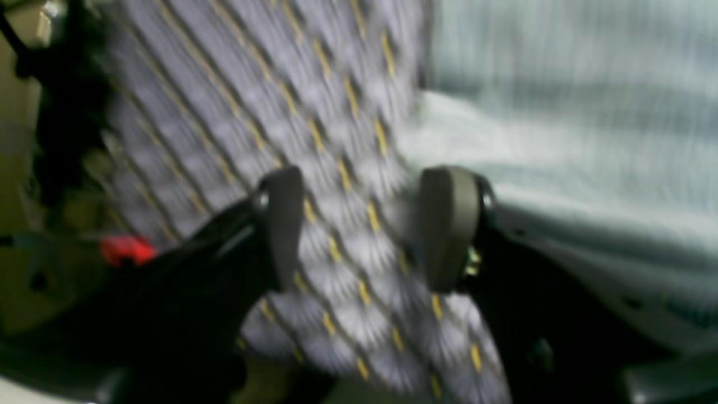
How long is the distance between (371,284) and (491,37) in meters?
0.137

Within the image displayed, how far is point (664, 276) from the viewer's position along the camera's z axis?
0.423 ft

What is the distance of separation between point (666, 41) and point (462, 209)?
0.132 meters

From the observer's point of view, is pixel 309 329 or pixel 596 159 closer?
pixel 596 159

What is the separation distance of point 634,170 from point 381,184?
0.113 metres

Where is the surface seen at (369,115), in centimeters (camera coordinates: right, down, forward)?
(0.3, -4.8, 16.1)

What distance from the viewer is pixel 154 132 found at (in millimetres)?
196

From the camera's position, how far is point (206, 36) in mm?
184

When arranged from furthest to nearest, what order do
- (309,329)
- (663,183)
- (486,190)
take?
(309,329), (663,183), (486,190)

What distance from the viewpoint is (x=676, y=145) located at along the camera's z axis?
12.8 cm

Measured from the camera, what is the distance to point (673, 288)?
0.128 metres

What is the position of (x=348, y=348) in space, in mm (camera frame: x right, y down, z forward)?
(-9, 78, 165)

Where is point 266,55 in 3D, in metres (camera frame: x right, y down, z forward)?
(-0.057, -0.086, 0.175)

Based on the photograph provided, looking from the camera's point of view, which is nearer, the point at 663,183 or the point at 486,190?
the point at 486,190

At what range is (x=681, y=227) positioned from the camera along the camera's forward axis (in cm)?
12.7

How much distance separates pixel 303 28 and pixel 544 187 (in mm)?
151

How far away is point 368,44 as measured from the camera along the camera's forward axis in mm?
160

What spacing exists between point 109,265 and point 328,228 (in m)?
0.157

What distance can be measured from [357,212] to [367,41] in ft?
0.297

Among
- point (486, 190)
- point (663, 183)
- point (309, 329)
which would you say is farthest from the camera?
point (309, 329)

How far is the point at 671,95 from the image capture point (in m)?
0.128

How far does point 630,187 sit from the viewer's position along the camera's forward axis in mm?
133

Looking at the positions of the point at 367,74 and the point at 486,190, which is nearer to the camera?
the point at 486,190
